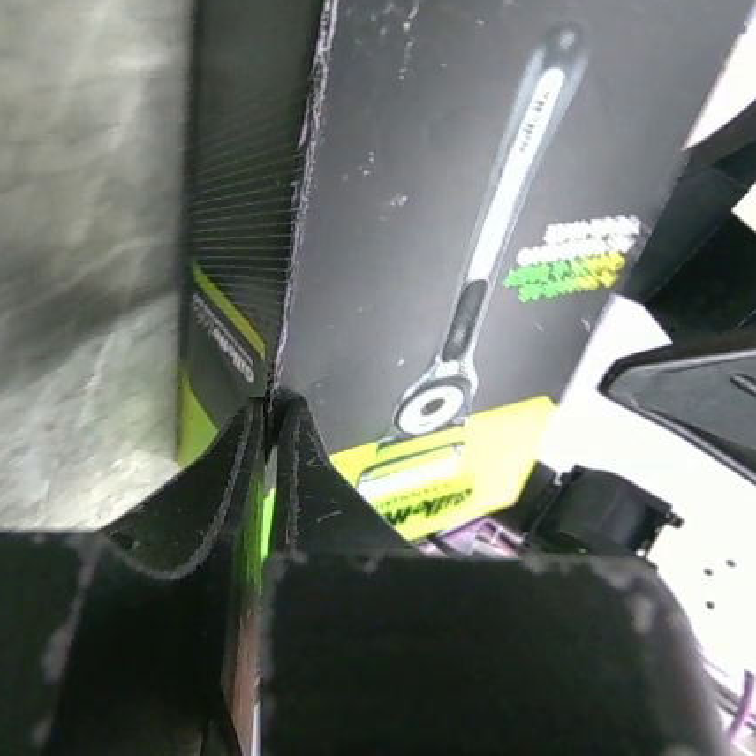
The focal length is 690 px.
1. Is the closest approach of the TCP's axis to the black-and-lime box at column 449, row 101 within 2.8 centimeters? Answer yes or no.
no
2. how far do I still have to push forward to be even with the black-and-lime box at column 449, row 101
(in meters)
0.028 meters
